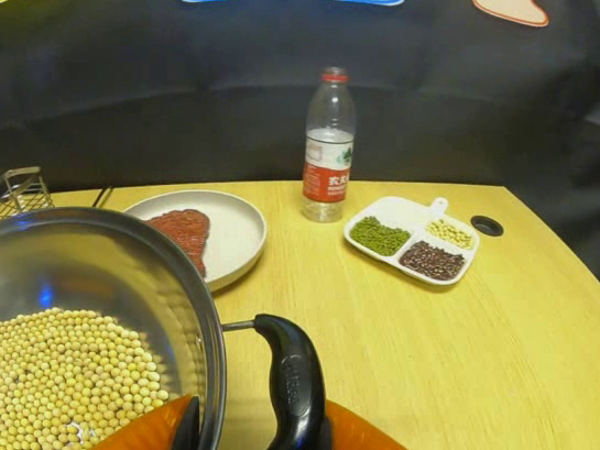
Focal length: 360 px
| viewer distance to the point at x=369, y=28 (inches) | 18.7 |
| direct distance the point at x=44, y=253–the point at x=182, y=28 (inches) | 17.3 |
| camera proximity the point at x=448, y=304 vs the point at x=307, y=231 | point at x=448, y=304 |
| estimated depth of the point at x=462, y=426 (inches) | 8.9 |
